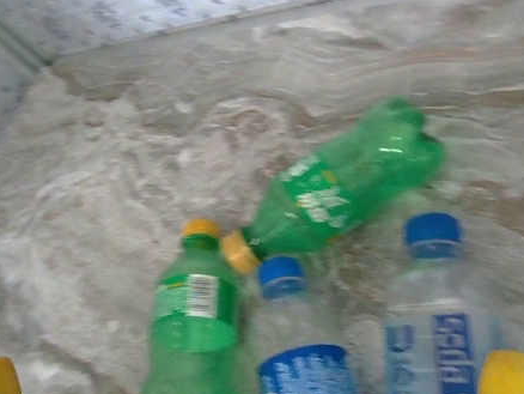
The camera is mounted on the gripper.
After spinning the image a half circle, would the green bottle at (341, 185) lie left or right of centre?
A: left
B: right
A
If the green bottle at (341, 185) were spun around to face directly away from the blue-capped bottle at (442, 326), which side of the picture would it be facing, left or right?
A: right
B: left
B
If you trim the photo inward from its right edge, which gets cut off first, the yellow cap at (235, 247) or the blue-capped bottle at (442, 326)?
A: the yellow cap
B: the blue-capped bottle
B
